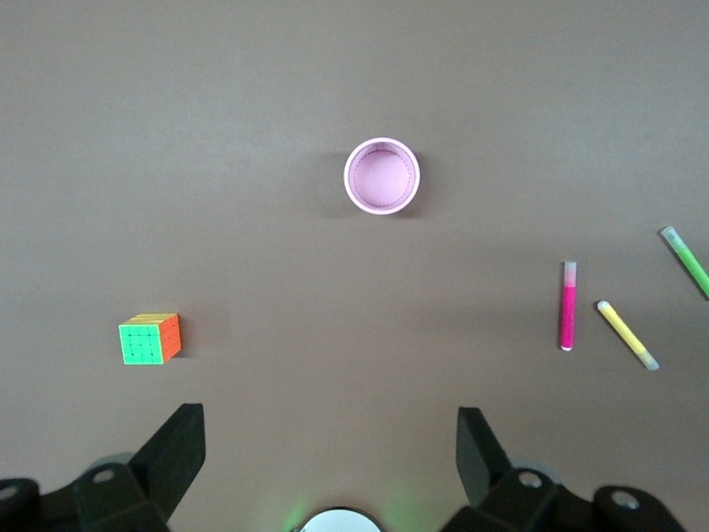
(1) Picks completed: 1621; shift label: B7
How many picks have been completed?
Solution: 1621 picks
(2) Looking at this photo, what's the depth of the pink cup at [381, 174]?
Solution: 0.600 meters
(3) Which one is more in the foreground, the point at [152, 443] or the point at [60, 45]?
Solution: The point at [152, 443]
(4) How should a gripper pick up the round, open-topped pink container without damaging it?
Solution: Grip it gently by its rim or on opposite sides of its outer wall, without squeezing too hard.
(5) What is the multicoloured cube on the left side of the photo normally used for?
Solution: It is a puzzle that people twist and turn to make each face a single colour.
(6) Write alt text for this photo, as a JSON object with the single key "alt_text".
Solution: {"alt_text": "Wrist-camera view of a plain grey-brown surface with a puzzle cube, a round pink container and three coloured pens, with black gripper fingers at the bottom edge."}
